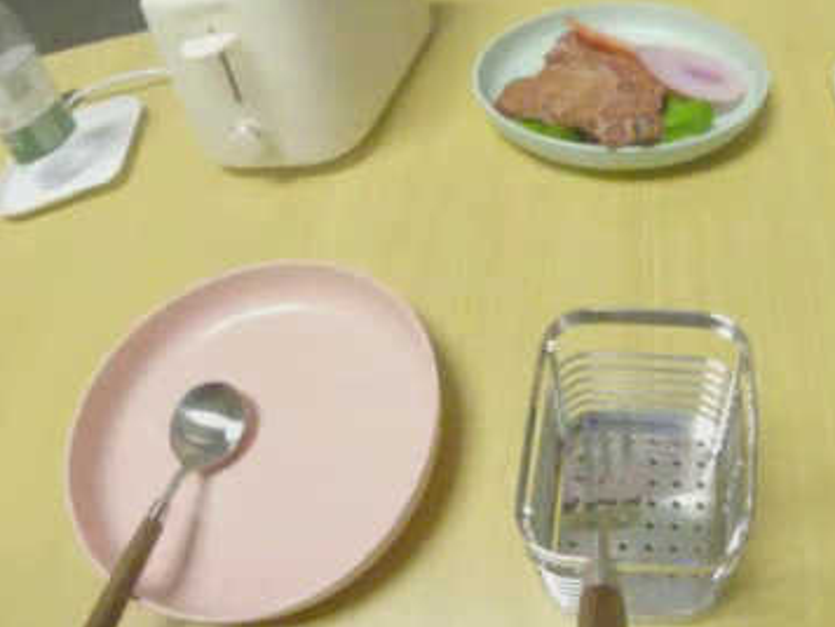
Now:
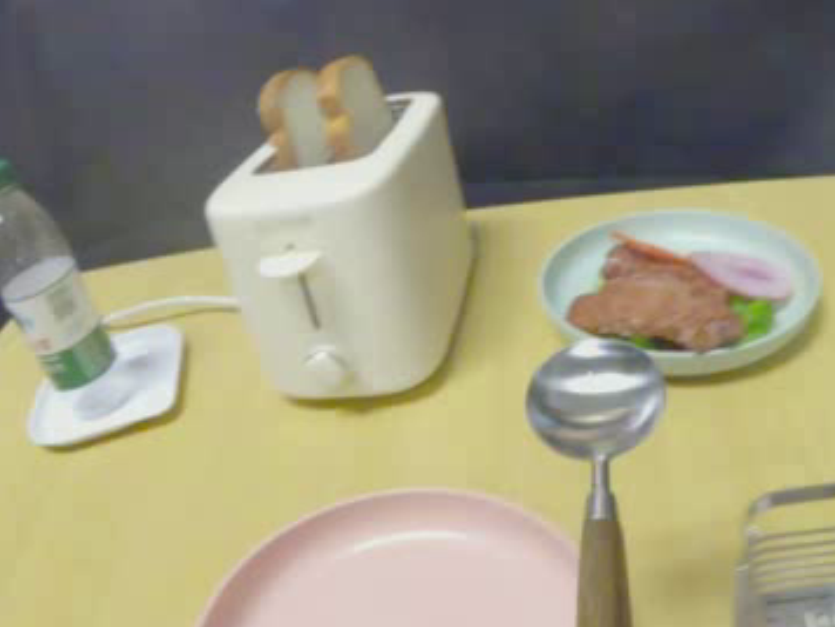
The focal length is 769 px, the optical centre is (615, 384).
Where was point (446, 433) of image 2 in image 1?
[356, 206]
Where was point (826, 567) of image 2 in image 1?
[659, 394]
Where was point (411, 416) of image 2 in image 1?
[330, 187]
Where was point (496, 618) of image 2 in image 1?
[351, 396]
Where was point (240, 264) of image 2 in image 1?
[167, 46]
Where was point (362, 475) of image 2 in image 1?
[272, 243]
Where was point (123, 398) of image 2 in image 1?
[77, 168]
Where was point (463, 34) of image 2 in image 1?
out of view
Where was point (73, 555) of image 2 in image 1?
[8, 328]
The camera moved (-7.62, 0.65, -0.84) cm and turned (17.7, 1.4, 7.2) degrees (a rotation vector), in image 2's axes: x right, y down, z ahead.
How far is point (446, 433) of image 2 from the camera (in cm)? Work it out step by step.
In image 1: (356, 206)
Lens distortion: too large to triangulate
Depth ≈ 47.3 cm
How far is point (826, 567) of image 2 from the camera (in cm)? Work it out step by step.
In image 1: (659, 394)
Lens distortion: too large to triangulate
Depth ≈ 31.1 cm
